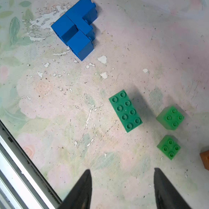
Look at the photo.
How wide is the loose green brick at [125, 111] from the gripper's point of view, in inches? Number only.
1.2
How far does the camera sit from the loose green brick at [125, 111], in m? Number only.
0.209
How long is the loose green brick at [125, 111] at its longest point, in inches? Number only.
2.5
